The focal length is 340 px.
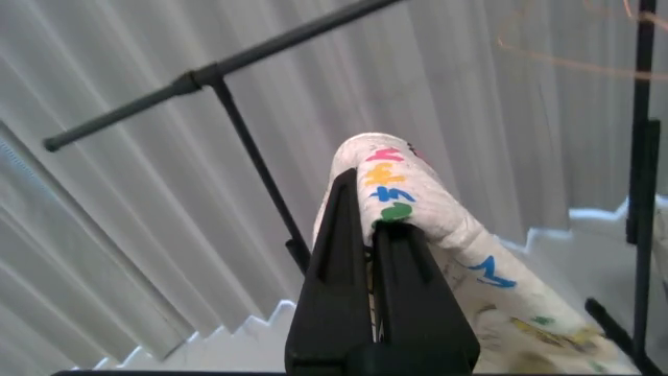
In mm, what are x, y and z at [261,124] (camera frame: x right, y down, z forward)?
(-260, -244, 1232)

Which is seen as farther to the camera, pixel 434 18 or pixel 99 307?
pixel 99 307

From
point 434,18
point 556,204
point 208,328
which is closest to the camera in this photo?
point 434,18

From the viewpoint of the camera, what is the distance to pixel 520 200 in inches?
53.84

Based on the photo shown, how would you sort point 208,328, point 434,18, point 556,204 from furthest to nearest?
point 208,328
point 556,204
point 434,18

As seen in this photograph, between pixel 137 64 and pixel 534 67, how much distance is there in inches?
52.40

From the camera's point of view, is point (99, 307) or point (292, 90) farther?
point (99, 307)

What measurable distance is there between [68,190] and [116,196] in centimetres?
17.8

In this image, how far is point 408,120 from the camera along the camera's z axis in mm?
1233

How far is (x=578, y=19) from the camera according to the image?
1.07 meters

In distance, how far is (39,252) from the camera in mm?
1431

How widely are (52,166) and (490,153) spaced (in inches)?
64.80

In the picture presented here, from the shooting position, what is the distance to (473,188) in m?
1.37

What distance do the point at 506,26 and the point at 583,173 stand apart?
0.68 m

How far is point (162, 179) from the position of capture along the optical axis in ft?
4.28

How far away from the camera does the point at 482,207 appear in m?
1.41

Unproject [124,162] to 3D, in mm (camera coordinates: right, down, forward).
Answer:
(-786, -113, 1270)

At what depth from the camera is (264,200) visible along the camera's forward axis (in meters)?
1.39

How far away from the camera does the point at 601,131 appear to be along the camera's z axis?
124.2 cm

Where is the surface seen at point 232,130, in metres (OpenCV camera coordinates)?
(-0.370, -0.228, 1.244)

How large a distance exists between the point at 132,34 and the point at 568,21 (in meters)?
1.39

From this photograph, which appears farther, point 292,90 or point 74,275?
point 74,275

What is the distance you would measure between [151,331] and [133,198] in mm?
719
